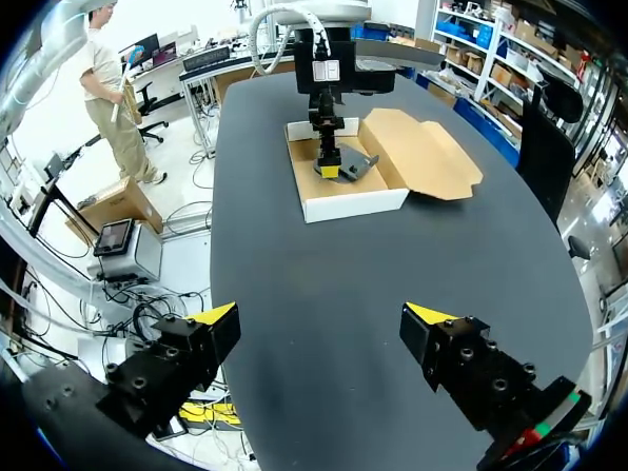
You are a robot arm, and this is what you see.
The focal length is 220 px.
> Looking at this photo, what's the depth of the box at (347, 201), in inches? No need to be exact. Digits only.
11
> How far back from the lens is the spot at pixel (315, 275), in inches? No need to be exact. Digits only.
10
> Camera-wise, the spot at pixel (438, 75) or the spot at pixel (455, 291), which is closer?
spot at pixel (455, 291)
